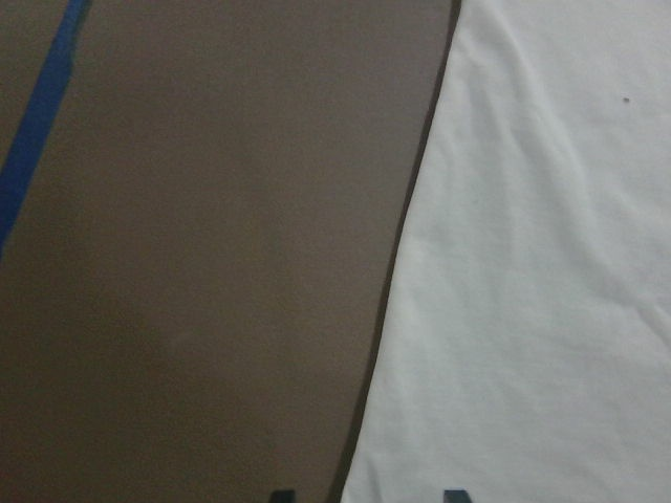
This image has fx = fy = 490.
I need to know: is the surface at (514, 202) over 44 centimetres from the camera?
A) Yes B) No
B)
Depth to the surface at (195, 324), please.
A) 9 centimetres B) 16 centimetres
B)
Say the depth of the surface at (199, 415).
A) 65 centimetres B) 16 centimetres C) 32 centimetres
B)
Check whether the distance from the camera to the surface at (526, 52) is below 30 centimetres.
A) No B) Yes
B)
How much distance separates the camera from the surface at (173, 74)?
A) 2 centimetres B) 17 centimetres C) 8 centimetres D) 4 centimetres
B)
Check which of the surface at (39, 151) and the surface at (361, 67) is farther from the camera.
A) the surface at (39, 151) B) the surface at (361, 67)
B)
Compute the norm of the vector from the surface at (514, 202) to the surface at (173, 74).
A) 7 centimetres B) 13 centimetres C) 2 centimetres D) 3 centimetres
B)
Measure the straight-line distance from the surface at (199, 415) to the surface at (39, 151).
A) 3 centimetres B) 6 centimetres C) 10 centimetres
C)
